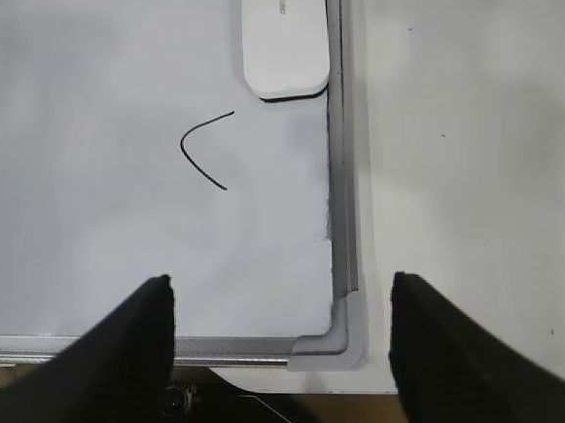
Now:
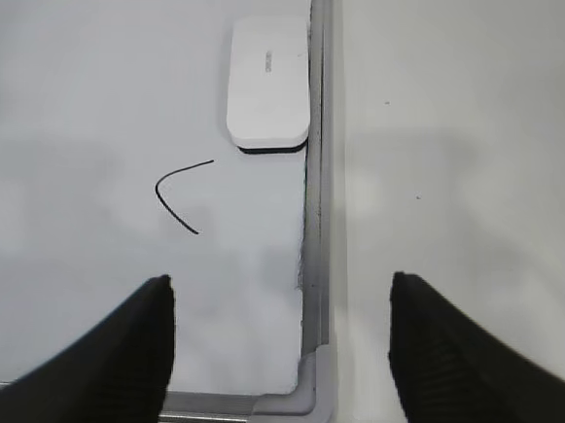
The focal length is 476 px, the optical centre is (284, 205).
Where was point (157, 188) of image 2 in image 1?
[181, 144]
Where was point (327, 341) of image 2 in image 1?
[356, 287]
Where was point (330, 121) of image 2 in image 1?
[349, 57]
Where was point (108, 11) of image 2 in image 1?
out of view
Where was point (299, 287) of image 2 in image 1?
[327, 237]
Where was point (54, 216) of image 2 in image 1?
[91, 179]
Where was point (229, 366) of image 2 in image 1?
[269, 312]
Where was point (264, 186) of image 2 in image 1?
[287, 136]
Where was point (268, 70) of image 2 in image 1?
[283, 12]
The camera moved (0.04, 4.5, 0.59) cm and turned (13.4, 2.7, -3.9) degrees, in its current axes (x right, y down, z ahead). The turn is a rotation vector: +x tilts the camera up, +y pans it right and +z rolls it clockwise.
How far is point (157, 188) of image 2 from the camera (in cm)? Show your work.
Same point in image 1: (181, 144)
Lens distortion: small
Corrected for the turn = (181, 144) rotated by (-13.4, -2.7, 3.9) degrees = (158, 248)
Parallax in y = 248 - 188 = 60 px
Pixels from centre = 248 - 205 = 43 px
Depth = (focal length × move down - pixels from centre × move ahead) / parallax = (476 × 4.5 - 43 × 0.59) / 60 = (2142 - 25.37) / 60 = 2116.63 / 60 = 35.3 cm
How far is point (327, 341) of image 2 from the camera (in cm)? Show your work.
Same point in image 1: (356, 287)
Lens distortion: small
Corrected for the turn = (356, 287) rotated by (-13.4, -2.7, 3.9) degrees = (327, 412)
Parallax in y = 412 - 341 = 71 px
Pixels from centre = 412 - 205 = 207 px
Depth = (focal length × move down - pixels from centre × move ahead) / parallax = (476 × 4.5 - 207 × 0.59) / 71 = (2142 - 122.13) / 71 = 2019.87 / 71 = 28.4 cm
